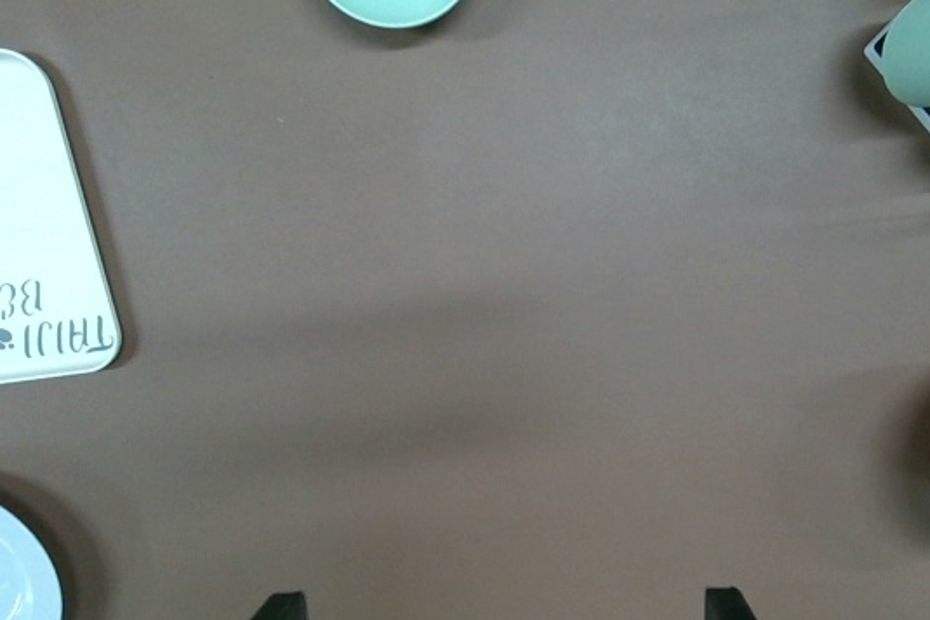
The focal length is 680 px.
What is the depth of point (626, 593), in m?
0.647
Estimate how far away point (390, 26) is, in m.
0.537
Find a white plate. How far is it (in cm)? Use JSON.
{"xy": [56, 327], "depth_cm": 58.2}
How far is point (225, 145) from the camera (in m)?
0.556
